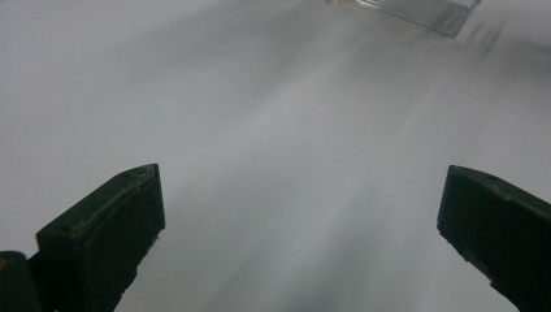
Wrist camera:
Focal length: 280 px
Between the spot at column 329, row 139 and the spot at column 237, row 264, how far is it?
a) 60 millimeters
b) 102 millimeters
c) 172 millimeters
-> b) 102 millimeters
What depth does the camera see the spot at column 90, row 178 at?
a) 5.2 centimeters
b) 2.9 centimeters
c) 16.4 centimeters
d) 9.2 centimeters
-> c) 16.4 centimeters
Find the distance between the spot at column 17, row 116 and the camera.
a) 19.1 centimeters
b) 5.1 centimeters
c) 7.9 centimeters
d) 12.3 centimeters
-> a) 19.1 centimeters
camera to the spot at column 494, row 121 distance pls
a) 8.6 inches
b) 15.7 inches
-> a) 8.6 inches
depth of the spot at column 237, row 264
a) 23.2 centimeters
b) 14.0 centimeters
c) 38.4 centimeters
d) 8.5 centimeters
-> b) 14.0 centimeters
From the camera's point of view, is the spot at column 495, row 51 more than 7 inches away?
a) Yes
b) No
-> a) Yes
